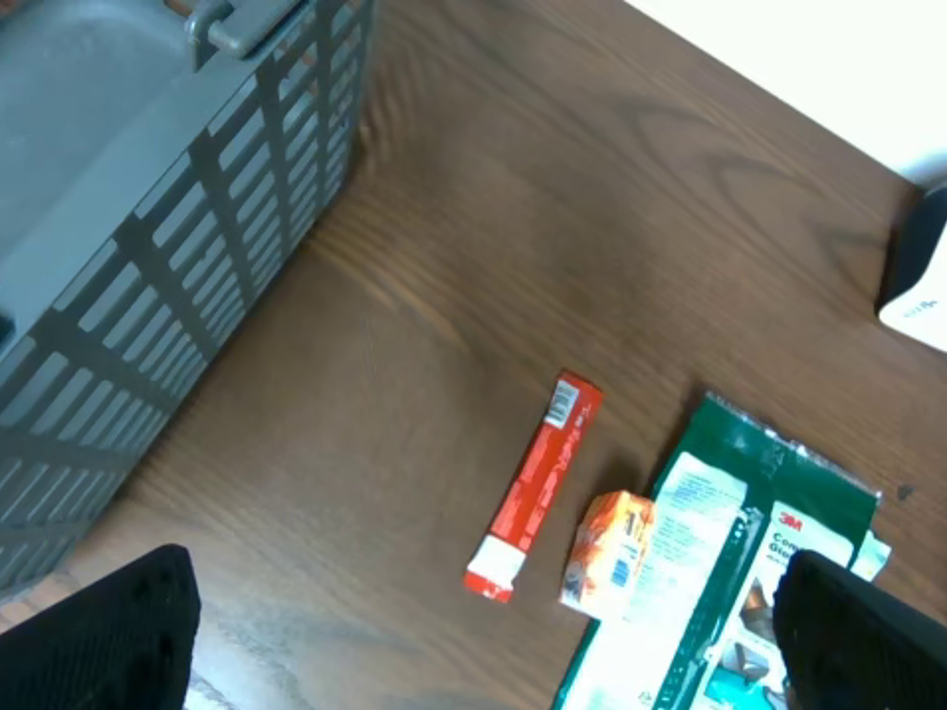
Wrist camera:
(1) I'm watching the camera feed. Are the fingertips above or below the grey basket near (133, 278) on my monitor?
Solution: below
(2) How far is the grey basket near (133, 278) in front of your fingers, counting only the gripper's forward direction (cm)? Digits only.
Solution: 14.3
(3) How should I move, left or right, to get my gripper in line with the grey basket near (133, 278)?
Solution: left
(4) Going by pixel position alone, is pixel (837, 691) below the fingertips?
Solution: yes
